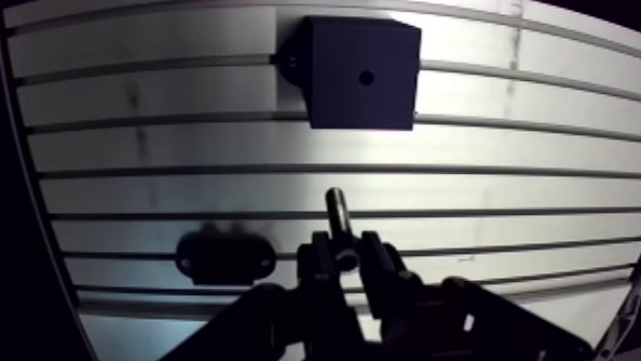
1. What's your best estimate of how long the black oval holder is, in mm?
104
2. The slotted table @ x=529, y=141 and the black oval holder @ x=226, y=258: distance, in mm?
334
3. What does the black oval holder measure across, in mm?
59
